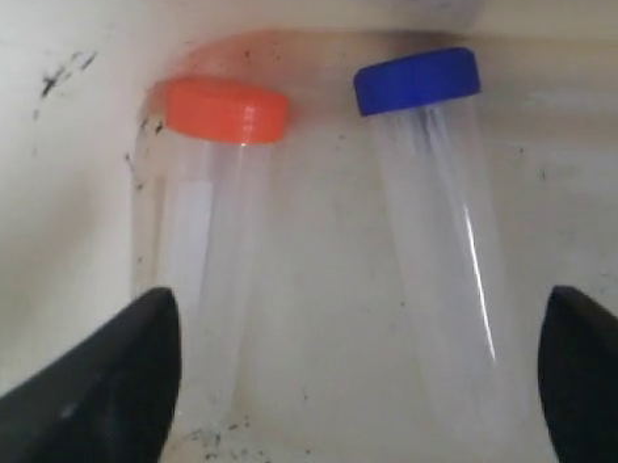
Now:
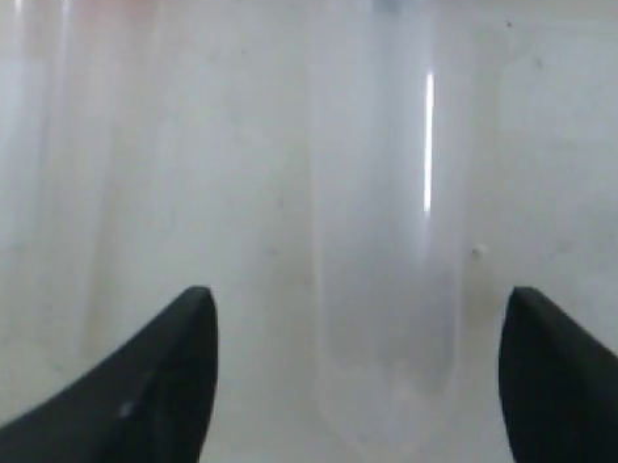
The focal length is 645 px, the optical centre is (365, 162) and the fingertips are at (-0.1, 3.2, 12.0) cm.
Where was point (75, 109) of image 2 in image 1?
[239, 220]
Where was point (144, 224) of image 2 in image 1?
[282, 293]
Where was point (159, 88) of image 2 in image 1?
[290, 201]
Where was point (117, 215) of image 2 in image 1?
[264, 288]
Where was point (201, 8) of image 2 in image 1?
[317, 146]
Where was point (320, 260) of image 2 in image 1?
[409, 313]
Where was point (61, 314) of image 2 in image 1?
[220, 358]
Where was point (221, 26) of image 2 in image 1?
[330, 157]
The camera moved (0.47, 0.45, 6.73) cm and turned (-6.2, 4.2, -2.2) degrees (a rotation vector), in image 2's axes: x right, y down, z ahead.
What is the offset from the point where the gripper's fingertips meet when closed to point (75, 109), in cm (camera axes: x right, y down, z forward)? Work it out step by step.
Same point in image 1: (239, 220)
Lens distortion: small
With the camera's turn undone = (239, 220) rotated by (6.2, -4.2, 2.2) degrees = (189, 145)
Shift in x = 189 - 75 = 114 px
Pixels from centre = 189 - 365 = -176 px
Depth = (focal length × move right - pixels from centre × move ahead) / shift = (645 × 0.47 - (-176) × 6.73) / 114 = (303.15 - (-1184.48)) / 114 = 1487.63 / 114 = 13.0 cm
Right of the camera = (x - centre x) × depth / focal length = (75 - 365) × 13.0 / 645 = -5.8 cm
Down from the camera = (y - centre y) × depth / focal length = (109 - 162) × 13.0 / 645 = -1.1 cm
Offset = (right, down, depth) - fingertips = (-5.8, -1.1, 13.0) - (-0.1, 3.2, 12.0) = (-5.7, -4.3, 1.0) cm
If I closed now, would that point be between the fingertips? no
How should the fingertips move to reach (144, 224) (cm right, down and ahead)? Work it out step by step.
Same point in image 1: (282, 293)
Lens distortion: small
With the camera's turn undone = (282, 293) rotated by (6.2, -4.2, 2.2) degrees = (231, 219)
Shift in x = 231 - 144 = 87 px
Pixels from centre = 231 - 365 = -134 px
Depth = (focal length × move right - pixels from centre × move ahead) / shift = (645 × 0.47 - (-134) × 6.73) / 87 = (303.15 - (-901.82)) / 87 = 1204.97 / 87 = 13.9 cm
Right of the camera = (x - centre x) × depth / focal length = (144 - 365) × 13.9 / 645 = -4.8 cm
Down from the camera = (y - centre y) × depth / focal length = (224 - 162) × 13.9 / 645 = 1.3 cm
Offset = (right, down, depth) - fingertips = (-4.8, 1.3, 13.9) - (-0.1, 3.2, 12.0) = (-4.7, -1.9, 1.9) cm
If I closed now, would that point be between the fingertips? no
